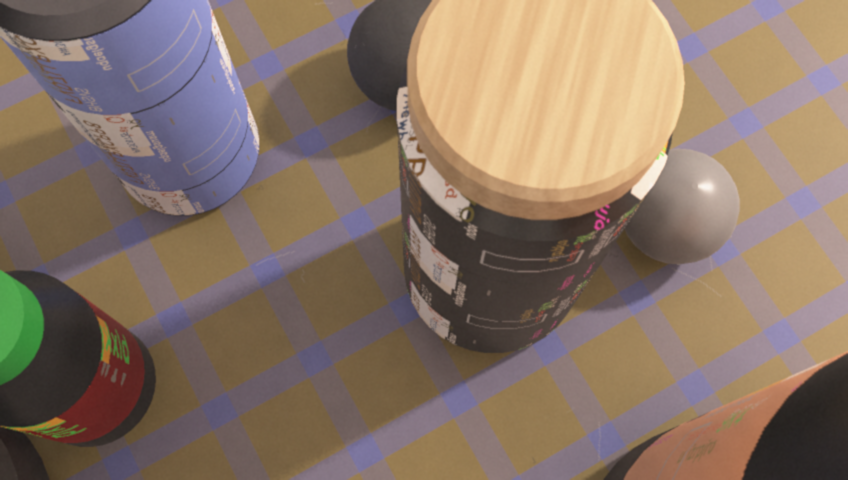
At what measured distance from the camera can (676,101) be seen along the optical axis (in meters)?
0.192

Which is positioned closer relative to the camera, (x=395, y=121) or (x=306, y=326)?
(x=306, y=326)

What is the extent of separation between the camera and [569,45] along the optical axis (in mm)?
195

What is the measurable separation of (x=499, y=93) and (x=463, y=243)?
42 mm

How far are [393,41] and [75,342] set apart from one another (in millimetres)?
143

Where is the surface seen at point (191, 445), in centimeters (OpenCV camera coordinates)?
(-7.9, 7.0, 32.1)

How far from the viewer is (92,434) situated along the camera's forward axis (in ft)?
0.982

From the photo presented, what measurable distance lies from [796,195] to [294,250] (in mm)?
186

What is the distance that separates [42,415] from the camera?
258mm

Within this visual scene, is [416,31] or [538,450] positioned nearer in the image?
[416,31]

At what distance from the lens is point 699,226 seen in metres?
0.308

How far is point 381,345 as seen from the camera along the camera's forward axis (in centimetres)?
33.1

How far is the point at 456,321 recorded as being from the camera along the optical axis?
0.962 feet

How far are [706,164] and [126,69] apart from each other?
18.5cm

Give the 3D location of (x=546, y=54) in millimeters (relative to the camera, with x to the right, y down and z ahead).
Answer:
(25, -38, 194)

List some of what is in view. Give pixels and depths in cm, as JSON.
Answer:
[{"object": "jar", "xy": [526, 155], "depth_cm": 18.7}]

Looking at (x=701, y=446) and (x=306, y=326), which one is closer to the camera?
(x=701, y=446)

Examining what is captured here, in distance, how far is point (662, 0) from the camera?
14.73 inches
